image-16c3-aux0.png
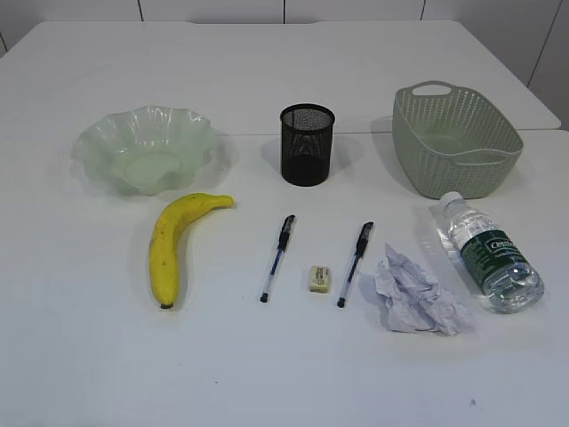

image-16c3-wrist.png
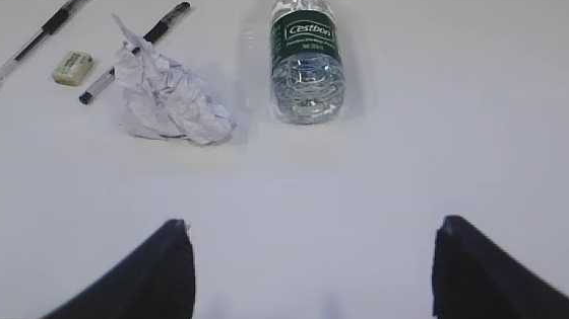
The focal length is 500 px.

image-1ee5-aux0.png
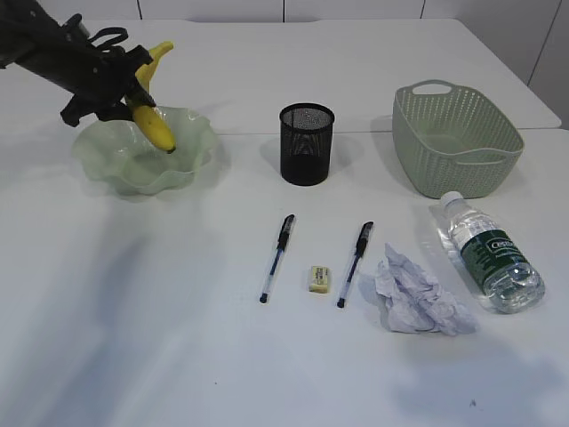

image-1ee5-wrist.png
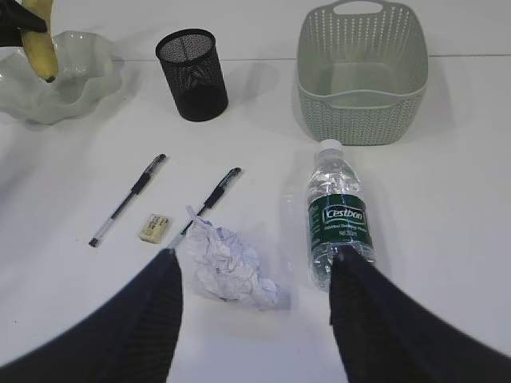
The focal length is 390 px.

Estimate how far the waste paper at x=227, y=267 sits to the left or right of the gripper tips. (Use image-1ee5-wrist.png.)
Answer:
Left 2.0 centimeters
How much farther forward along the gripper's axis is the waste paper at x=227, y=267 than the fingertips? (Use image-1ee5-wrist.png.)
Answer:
20.2 centimeters
